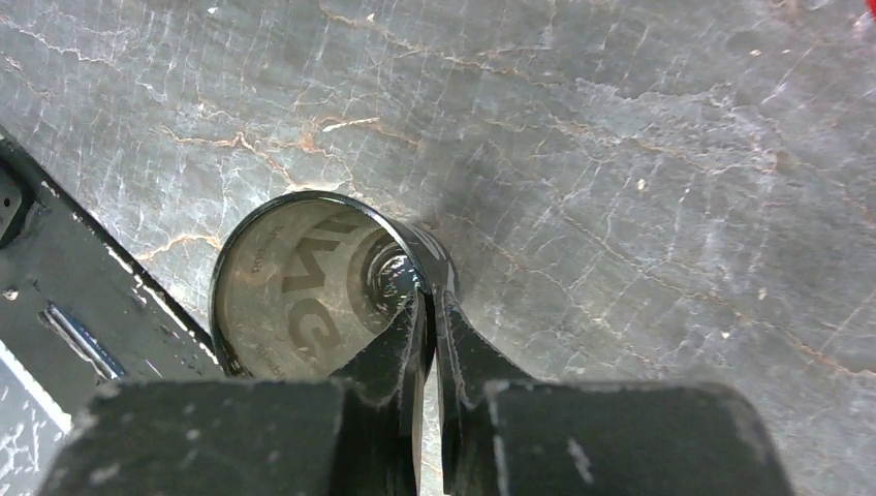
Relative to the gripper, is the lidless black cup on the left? yes
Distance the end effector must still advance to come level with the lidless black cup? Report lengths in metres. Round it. 0.04m
